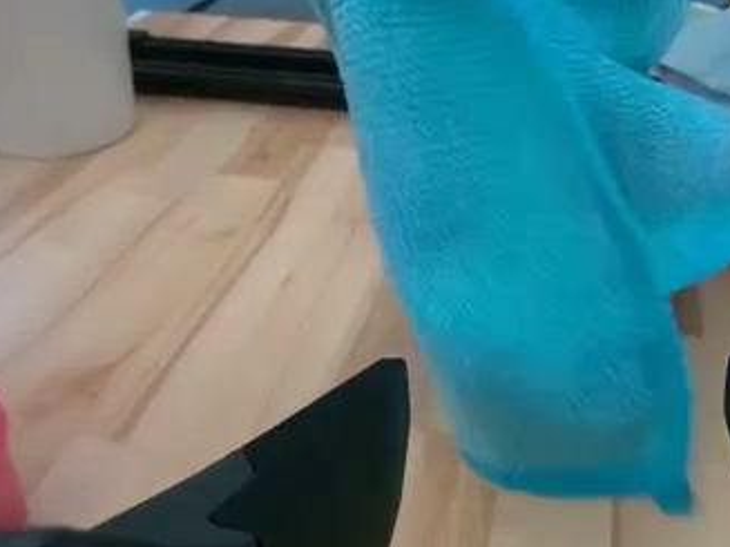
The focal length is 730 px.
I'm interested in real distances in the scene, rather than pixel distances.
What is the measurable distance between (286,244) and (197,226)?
0.191ft

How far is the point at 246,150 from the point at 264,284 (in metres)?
0.158

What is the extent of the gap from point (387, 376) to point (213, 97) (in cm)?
53.0

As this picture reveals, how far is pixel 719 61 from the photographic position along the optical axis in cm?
41.0

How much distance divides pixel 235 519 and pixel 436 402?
26.1cm

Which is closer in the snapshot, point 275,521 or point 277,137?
point 275,521

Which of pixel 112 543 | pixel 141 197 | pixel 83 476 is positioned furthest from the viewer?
pixel 141 197

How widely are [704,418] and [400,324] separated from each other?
14.9cm

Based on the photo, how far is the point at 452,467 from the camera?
289mm

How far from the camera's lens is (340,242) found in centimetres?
42.2

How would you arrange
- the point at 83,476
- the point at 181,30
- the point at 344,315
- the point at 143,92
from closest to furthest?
the point at 83,476 → the point at 344,315 → the point at 143,92 → the point at 181,30

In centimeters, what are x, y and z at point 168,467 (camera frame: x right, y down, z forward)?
(-7.6, 7.7, 30.5)

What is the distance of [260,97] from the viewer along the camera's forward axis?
1.904 feet

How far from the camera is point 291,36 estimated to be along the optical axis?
0.688 m

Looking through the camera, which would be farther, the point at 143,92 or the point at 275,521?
the point at 143,92

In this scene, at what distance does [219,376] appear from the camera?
343 mm

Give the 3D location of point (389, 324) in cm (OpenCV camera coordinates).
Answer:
(1.3, 2.5, 36.1)

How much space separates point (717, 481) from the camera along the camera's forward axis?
26.8 cm

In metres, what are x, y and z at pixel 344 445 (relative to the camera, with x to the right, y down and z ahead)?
(-0.002, 0.018, 0.078)

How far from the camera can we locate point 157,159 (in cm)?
51.7

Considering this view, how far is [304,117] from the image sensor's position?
0.558 m

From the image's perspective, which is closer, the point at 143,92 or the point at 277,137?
the point at 277,137

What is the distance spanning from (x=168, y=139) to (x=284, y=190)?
0.118m
